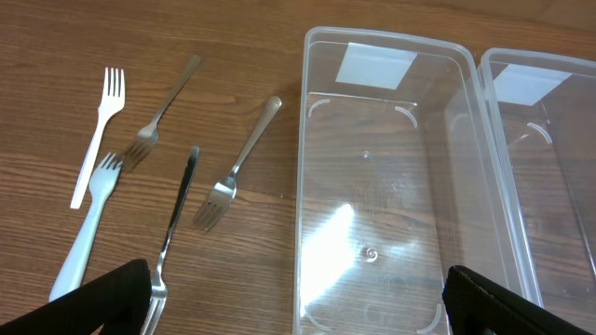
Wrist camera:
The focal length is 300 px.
Operator: Rotating the picture 90 degrees counterclockwise, which would sit farther left, the white plastic fork @ [115, 89] or the slim white plastic handle @ [86, 172]?
Options: the slim white plastic handle | the white plastic fork
Robot: the white plastic fork
Operator: Suppose the image is a map with north at the top. Is the white plastic fork @ [115, 89] north of the slim white plastic handle @ [86, 172]?
Options: no | yes
Robot: yes
Operator: In photo terms, if a rope tied to the slim white plastic handle @ [86, 172] is pulled leftwards, does the slim white plastic handle @ [86, 172] move toward the centre or away from the centre?
Options: away from the centre | toward the centre
Robot: away from the centre
Operator: If the photo were rotated a quarter turn clockwise, would the slim white plastic handle @ [86, 172] end up nearer the bottom or top?
Options: top | bottom
Robot: top
